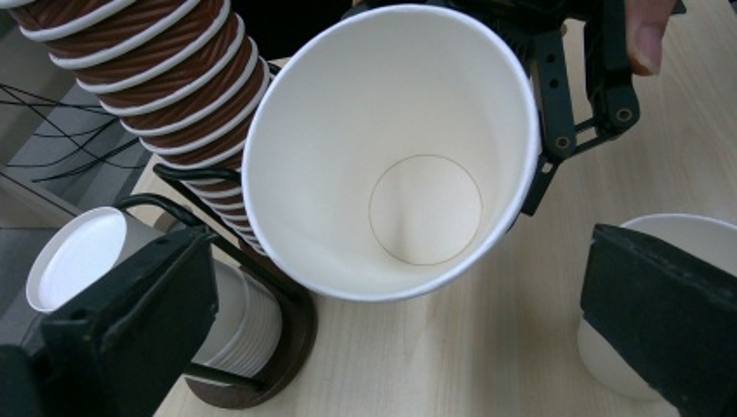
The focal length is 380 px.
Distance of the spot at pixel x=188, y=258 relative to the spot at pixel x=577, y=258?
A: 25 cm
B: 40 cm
A: 25 cm
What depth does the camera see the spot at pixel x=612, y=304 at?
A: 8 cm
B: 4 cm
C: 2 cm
A: 8 cm
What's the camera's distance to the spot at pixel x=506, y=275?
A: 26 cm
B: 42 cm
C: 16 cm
A: 26 cm
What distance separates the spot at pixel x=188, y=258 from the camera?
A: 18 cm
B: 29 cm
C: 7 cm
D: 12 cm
C: 7 cm
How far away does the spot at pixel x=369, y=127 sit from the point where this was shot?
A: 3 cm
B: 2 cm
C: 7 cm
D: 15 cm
D: 15 cm
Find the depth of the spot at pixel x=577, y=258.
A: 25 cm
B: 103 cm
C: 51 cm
A: 25 cm
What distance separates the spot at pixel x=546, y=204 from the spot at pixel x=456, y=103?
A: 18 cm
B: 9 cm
A: 18 cm
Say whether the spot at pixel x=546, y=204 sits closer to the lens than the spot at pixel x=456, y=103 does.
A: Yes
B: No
B: No
